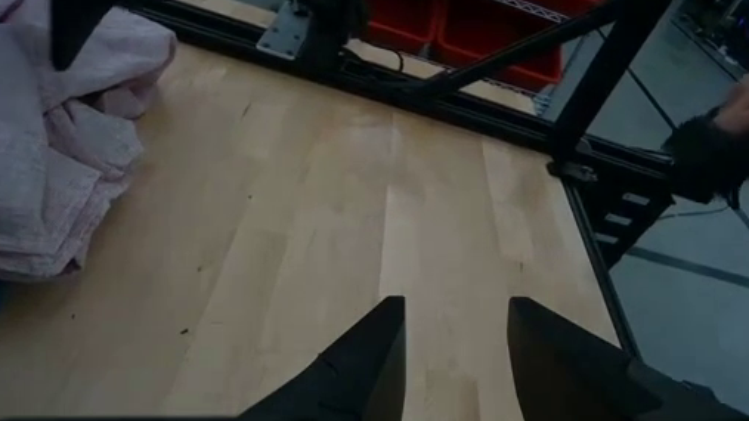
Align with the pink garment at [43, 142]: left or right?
left

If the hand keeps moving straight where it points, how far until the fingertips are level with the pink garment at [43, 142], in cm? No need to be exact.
20

